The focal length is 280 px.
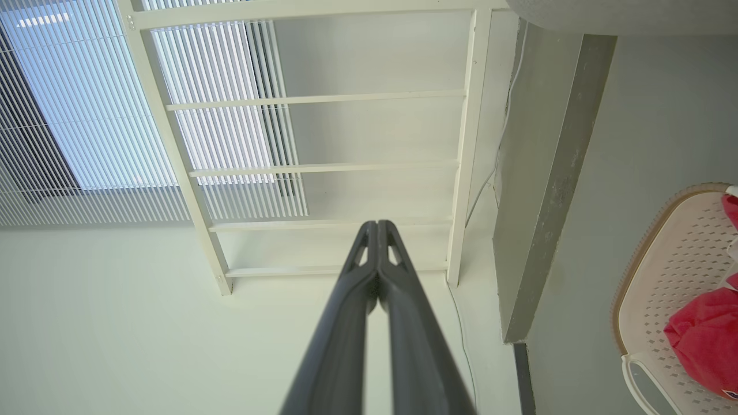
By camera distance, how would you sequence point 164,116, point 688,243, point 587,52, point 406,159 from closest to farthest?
1. point 688,243
2. point 587,52
3. point 164,116
4. point 406,159

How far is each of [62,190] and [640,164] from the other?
1963 mm

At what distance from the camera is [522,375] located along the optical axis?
0.949m

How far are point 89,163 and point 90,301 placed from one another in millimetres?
569

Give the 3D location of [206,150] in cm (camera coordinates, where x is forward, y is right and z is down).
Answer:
(91.3, -53.5, -18.5)

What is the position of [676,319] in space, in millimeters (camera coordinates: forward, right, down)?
(385, 440, 161)

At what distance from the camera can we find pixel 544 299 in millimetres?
855

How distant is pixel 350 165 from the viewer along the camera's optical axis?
83.4 cm

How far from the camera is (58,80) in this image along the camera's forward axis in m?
0.942

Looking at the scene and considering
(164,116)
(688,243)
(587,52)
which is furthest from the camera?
(164,116)

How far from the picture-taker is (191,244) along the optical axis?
1.180 metres

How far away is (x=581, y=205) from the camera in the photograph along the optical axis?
2.233 ft

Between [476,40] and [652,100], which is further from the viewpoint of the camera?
[476,40]

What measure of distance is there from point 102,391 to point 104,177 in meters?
0.837

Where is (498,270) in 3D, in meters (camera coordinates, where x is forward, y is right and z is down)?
(1.029, 0.471, 0.232)

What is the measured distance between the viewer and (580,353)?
695 millimetres

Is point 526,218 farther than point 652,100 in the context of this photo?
Yes

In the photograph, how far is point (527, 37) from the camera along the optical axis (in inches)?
29.76

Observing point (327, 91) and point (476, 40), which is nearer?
point (476, 40)

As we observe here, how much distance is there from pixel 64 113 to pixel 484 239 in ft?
5.462

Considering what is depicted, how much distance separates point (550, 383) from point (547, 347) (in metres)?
0.107

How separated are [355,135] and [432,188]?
0.363m

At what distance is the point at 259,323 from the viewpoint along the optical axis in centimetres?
105.0
